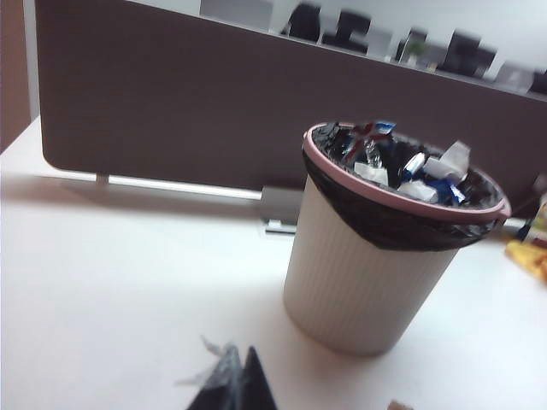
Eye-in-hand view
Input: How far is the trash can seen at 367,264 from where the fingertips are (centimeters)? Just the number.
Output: 37.3
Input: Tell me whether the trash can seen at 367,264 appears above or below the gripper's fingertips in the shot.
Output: above
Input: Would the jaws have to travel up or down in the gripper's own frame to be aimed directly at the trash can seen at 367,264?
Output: down
